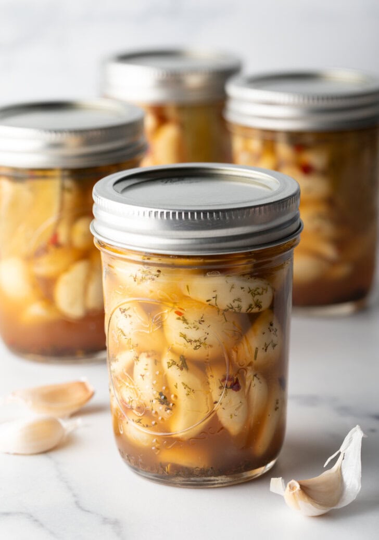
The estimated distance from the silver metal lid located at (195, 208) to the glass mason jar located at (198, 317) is 3.7 cm.
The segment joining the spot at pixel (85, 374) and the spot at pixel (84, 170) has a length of 9.0 cm.
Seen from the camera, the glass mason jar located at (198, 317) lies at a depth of 44.5 cm.
